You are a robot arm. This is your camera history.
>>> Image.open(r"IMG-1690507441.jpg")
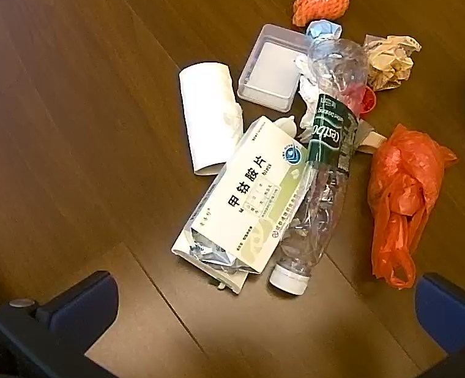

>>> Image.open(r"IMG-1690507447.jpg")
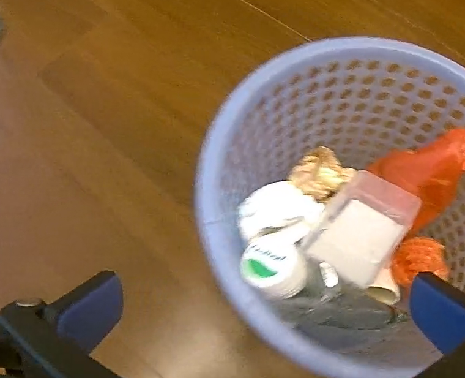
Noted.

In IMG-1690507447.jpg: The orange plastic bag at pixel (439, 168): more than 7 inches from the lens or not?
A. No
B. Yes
B
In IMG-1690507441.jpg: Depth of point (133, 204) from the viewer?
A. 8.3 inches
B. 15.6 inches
B
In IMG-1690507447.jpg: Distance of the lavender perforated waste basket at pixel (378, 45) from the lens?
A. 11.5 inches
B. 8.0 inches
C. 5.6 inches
A
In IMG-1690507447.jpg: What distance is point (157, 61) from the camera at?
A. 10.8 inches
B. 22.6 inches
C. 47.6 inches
B
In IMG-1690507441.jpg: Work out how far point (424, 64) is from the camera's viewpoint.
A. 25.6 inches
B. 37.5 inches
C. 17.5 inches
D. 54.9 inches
C
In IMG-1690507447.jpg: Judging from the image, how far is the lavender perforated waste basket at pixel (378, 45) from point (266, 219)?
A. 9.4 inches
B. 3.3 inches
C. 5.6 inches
C
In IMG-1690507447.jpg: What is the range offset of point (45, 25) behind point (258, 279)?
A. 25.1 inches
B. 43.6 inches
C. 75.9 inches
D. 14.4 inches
D
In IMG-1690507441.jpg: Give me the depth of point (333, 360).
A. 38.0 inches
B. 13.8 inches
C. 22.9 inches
B
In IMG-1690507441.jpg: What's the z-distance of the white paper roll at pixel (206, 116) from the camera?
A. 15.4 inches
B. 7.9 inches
A
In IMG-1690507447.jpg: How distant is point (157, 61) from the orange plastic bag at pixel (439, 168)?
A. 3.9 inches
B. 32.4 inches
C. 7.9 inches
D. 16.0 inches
D
